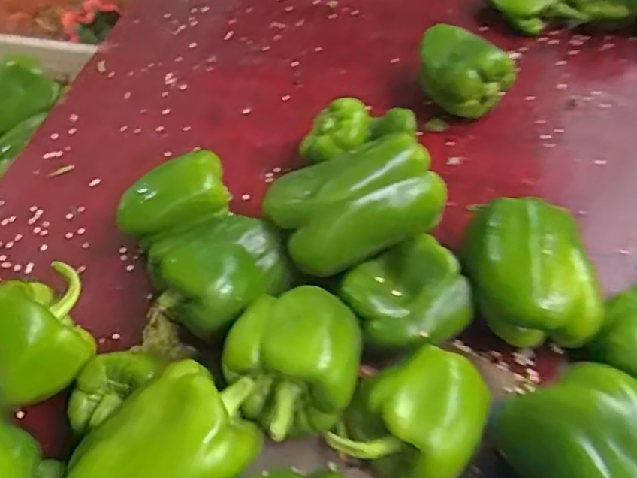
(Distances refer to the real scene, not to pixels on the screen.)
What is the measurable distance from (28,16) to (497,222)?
1026mm

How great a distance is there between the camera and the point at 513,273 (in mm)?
346

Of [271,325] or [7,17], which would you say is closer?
[271,325]

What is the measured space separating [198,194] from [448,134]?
263 millimetres

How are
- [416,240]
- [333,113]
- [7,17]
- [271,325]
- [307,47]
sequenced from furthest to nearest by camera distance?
[7,17]
[307,47]
[333,113]
[416,240]
[271,325]

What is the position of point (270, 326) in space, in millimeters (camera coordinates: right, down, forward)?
(-28, 51, 313)

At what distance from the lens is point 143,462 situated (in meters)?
0.268

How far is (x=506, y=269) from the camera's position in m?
0.349

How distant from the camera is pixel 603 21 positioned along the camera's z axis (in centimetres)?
65.0

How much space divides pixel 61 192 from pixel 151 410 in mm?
279

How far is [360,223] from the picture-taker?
14.59 inches

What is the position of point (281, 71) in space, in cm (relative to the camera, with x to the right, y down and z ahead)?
(-4.2, -18.9, 60.9)

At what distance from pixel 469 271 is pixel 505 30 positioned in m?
0.389

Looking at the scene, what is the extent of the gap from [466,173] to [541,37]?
0.259 metres

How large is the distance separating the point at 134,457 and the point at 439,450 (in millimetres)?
158

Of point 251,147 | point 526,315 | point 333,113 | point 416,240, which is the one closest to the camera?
point 526,315

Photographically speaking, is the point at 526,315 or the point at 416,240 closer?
the point at 526,315

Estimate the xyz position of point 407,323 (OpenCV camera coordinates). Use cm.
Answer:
(5.8, 5.6, 35.5)

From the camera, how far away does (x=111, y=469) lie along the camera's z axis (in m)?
0.271

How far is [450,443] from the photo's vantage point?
0.952 ft

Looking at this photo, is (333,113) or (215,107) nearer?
(333,113)

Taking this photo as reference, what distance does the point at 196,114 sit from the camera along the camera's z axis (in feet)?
1.835

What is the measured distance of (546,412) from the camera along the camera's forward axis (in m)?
0.282
